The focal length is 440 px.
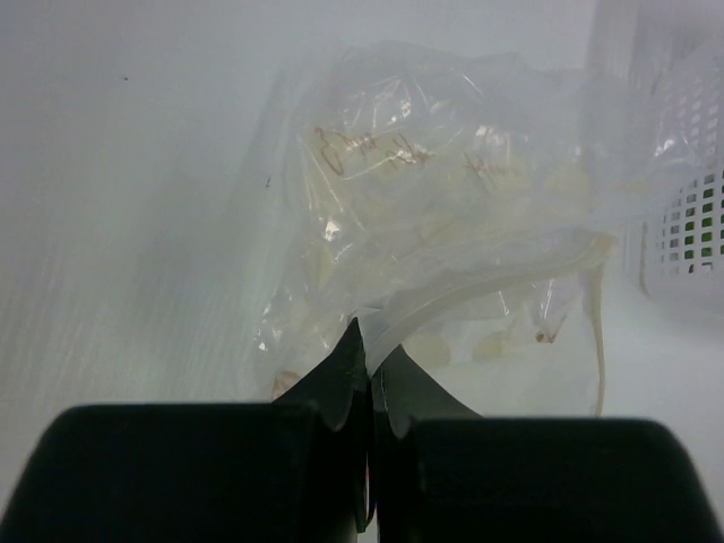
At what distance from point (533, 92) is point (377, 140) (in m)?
0.138

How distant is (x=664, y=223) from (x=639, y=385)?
0.130 m

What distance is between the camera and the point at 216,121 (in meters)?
0.237

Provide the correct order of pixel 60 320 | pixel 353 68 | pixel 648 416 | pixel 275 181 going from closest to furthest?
pixel 60 320
pixel 275 181
pixel 353 68
pixel 648 416

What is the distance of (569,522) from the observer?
29mm

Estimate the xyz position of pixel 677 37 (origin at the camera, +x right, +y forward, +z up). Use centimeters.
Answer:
(28.1, 39.8, 21.3)

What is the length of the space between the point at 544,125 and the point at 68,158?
30.7 centimetres

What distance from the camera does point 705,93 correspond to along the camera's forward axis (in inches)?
12.54

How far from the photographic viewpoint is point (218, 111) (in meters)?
0.237

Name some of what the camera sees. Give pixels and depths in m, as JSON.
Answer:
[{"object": "zip-top bag", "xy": [453, 204], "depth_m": 0.297}]

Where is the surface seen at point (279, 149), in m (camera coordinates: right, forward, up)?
(-0.050, 0.249, 0.069)

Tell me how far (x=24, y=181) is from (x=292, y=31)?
0.161m

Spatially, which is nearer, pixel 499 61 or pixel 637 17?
pixel 499 61

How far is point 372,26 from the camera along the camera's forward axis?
0.908ft

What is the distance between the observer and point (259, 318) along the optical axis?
0.240 meters

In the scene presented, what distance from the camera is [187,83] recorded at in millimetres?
232

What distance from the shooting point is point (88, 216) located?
0.211 meters

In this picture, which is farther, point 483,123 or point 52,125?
point 483,123
